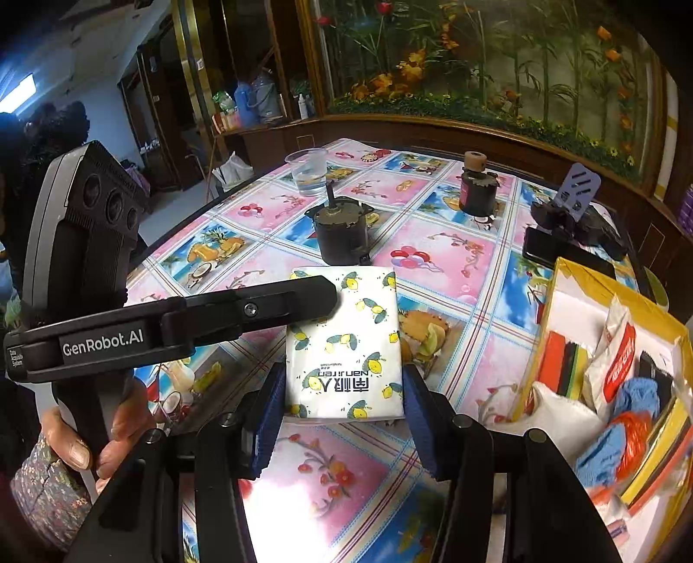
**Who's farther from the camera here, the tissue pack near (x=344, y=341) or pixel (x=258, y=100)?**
pixel (x=258, y=100)

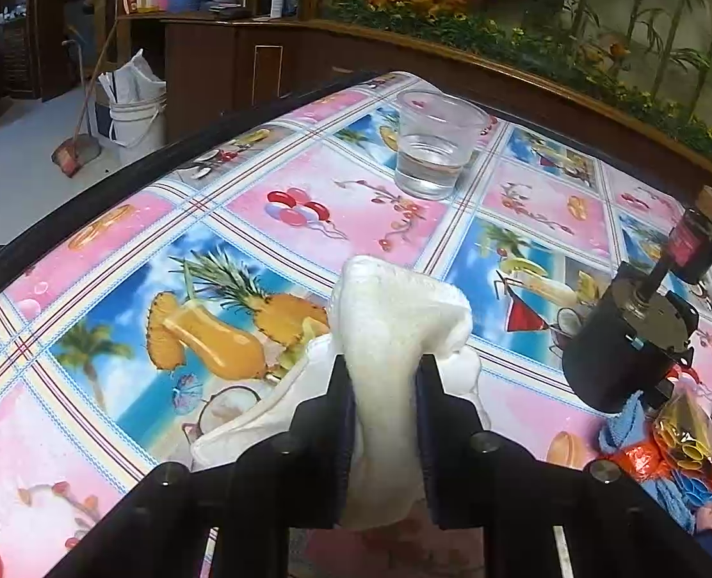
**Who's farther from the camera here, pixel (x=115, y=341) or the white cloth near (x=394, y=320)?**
pixel (x=115, y=341)

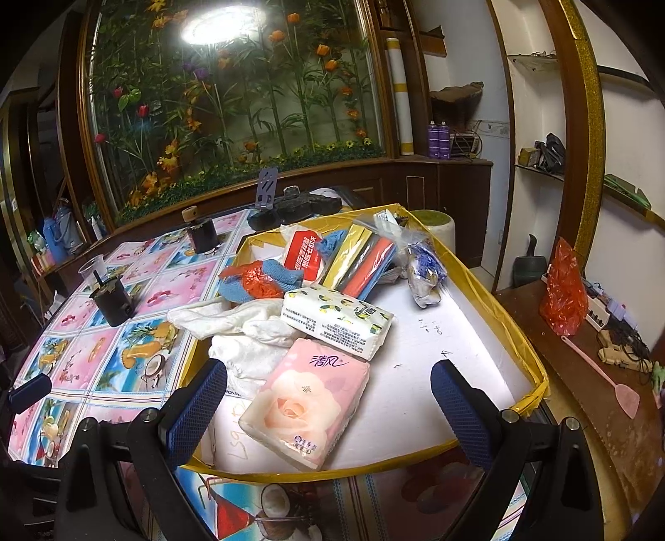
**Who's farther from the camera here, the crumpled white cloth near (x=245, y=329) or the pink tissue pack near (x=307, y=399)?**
crumpled white cloth

